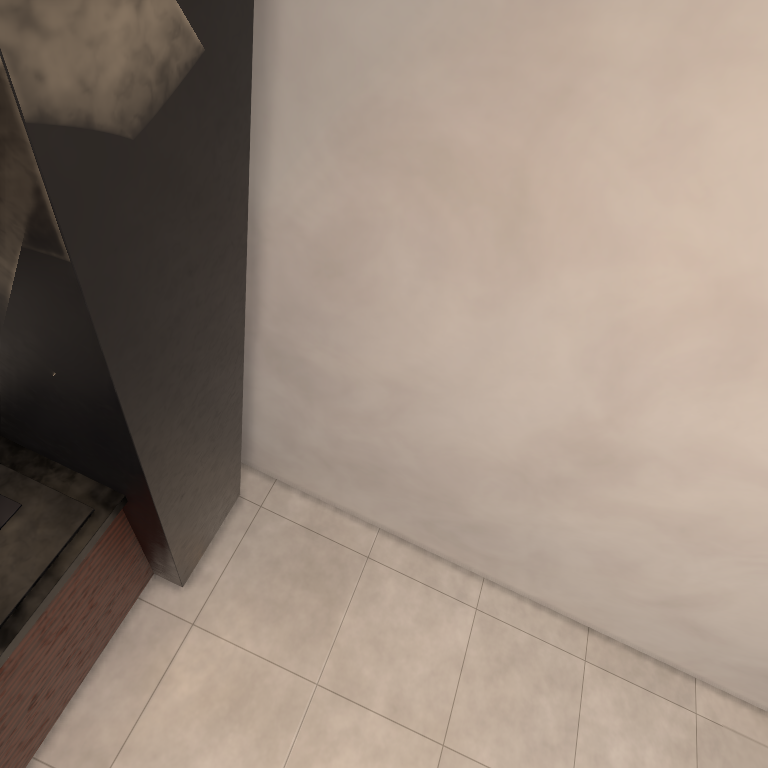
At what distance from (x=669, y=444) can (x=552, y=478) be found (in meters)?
0.415

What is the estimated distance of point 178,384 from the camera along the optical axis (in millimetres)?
1204

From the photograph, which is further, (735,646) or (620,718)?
(620,718)

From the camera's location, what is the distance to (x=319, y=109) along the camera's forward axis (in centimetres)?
107.1

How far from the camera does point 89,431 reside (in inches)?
45.70

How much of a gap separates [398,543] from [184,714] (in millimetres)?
1134

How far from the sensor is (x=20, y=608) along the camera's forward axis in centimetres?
124.2

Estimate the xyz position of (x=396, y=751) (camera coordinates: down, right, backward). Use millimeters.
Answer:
(1495, 51, -2058)

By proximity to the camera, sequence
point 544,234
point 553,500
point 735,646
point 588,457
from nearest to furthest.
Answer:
point 544,234, point 588,457, point 553,500, point 735,646

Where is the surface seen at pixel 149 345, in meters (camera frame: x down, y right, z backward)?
(-0.075, -0.459, -0.990)

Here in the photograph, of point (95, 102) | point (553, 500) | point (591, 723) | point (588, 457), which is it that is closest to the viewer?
point (95, 102)

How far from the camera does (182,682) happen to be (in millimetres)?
2016

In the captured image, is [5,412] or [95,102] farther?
[5,412]

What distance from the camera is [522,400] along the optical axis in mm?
1503

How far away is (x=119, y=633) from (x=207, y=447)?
1.037 m

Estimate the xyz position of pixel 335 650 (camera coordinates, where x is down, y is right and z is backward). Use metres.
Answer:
(1.164, -0.212, -2.209)

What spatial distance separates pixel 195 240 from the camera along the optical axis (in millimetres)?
979

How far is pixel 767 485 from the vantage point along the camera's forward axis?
140.1cm

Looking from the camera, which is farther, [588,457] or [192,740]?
[192,740]

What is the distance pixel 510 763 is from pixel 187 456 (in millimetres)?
1886

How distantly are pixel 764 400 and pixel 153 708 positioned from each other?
2.288 meters

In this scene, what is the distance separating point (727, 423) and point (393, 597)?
1652 mm

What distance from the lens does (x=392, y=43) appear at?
0.930 m
